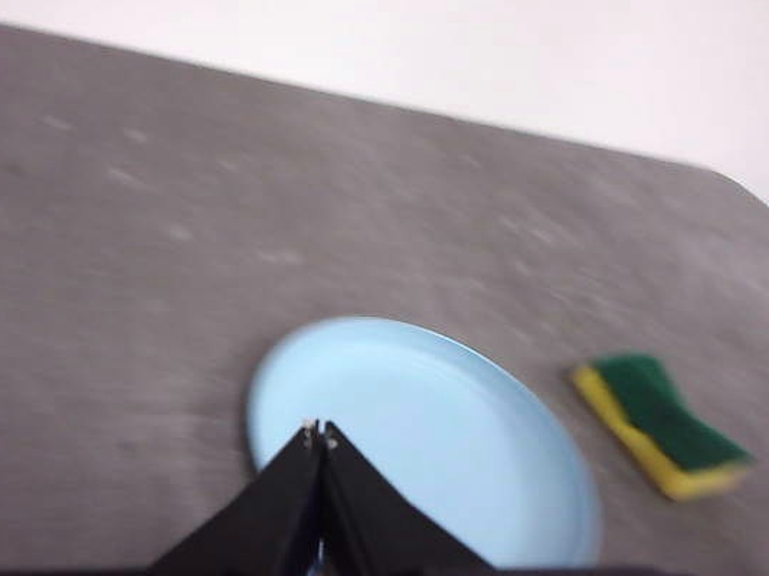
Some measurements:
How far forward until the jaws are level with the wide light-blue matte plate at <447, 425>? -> Along the gripper's pointing direction, the wide light-blue matte plate at <447, 425> lies ahead of the fingertips by 241 mm.
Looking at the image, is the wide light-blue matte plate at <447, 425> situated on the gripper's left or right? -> In the photo, the wide light-blue matte plate at <447, 425> is found to the right of the gripper.
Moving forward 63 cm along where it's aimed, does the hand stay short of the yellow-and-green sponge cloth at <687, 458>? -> Nope.
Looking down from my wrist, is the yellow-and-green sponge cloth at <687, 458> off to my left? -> Nope.
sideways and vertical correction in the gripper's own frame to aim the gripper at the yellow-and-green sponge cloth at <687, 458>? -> The in-plane displacement from the gripper axis to the yellow-and-green sponge cloth at <687, 458> amounts to 243 mm to the right and 171 mm down.
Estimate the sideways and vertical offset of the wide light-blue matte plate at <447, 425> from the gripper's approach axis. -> To center the wide light-blue matte plate at <447, 425> on the tool axis, the gripper moves 80 mm to the right and 137 mm down.
